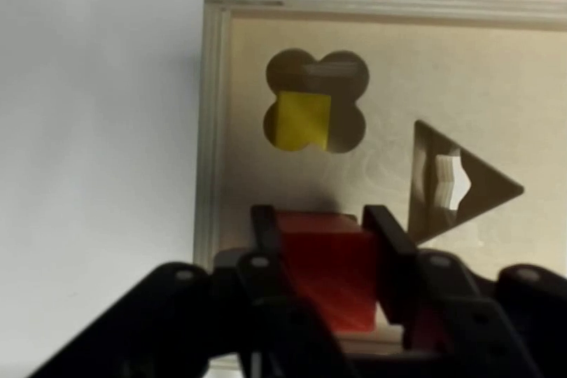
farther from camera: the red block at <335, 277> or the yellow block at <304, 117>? The yellow block sits farther back.
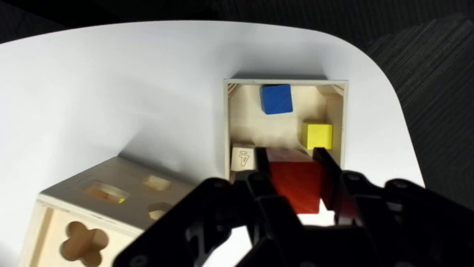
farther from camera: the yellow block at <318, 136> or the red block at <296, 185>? The yellow block sits farther back.
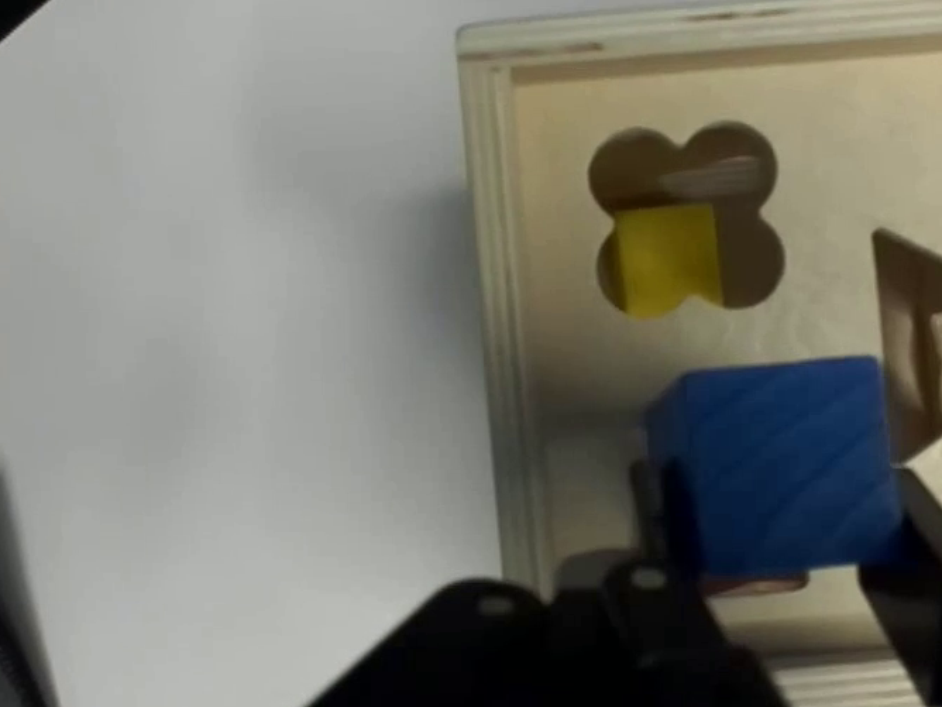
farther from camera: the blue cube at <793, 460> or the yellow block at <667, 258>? The yellow block sits farther back.
